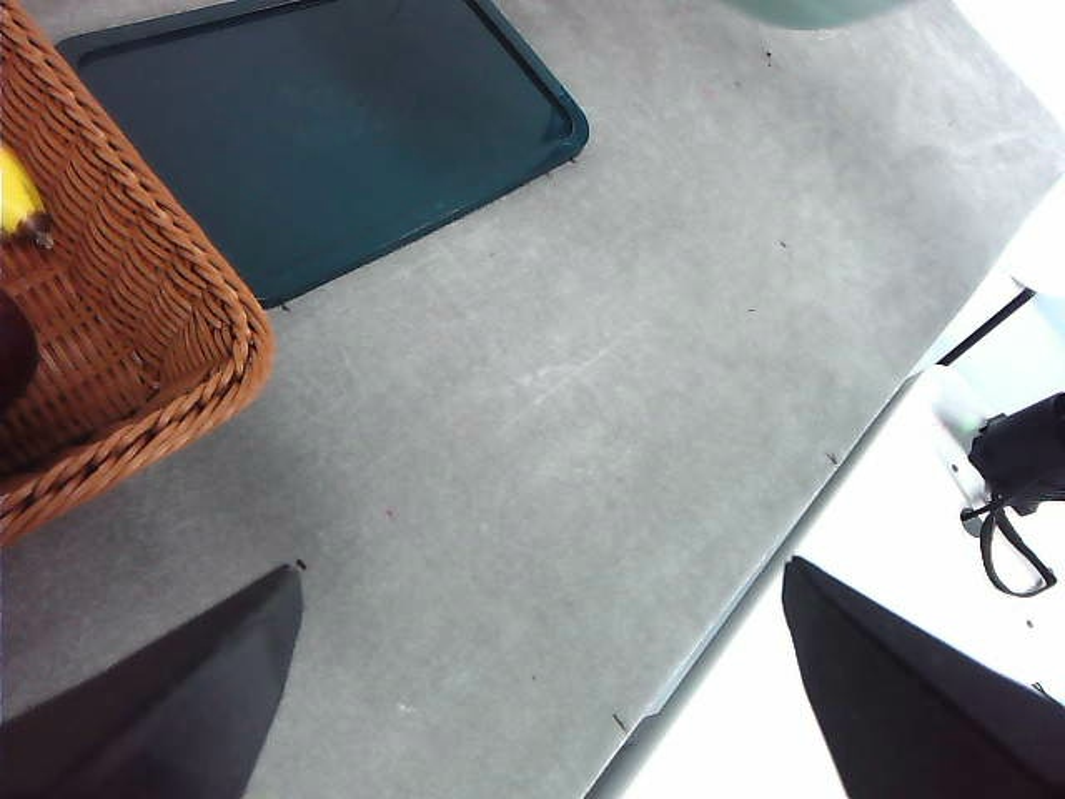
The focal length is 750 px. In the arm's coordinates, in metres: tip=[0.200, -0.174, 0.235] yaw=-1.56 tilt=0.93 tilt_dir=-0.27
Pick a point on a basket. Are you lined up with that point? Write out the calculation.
Basket: at (117, 333)
Going straight down, the gripper lands at: (355, 734)
Gap right in the picture ≈ -0.118 m
Gap up in the picture ≈ 0.145 m
Picture right, in the arm's axes = (cos(yaw), sin(yaw)) = (cos(-1.56), sin(-1.56)) = (0.011, -1.000)
Picture up, in the arm's axes = (-sin(yaw), cos(yaw)) = (1.000, 0.011)
Move = gap right * picture right + gap up * picture up = -0.118 * (0.011, -1.000) + 0.145 * (1.000, 0.011) = (0.144, 0.120) m
New position = tip + move = (0.200, -0.174) + (0.144, 0.120) = (0.344, -0.054) m
Length of the move = sqrt(0.144^2 + 0.120^2) = 0.187 m
Lined up (within 0.02 m)? 0.187 >= 0.02, so no
